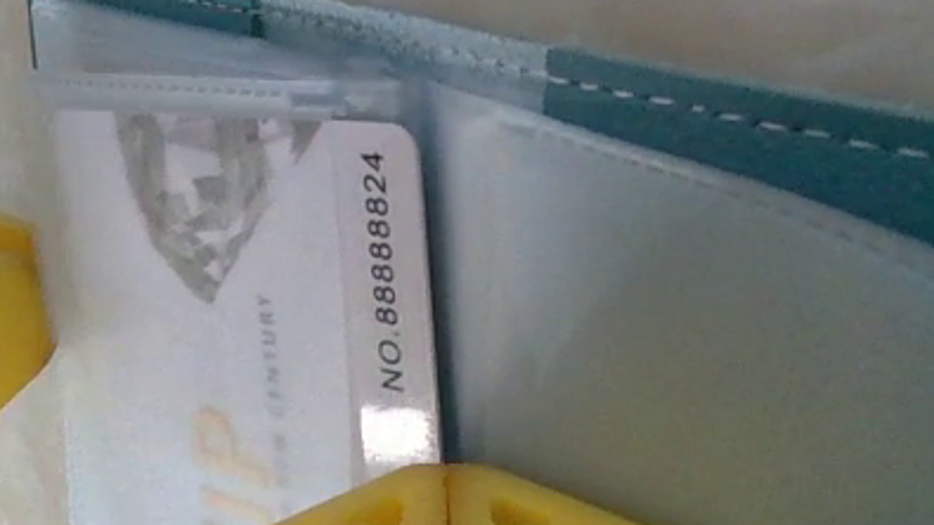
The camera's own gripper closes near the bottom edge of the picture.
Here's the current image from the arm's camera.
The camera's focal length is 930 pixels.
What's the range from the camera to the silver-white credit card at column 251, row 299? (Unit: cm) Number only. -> 10.5
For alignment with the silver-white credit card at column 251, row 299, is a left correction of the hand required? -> yes
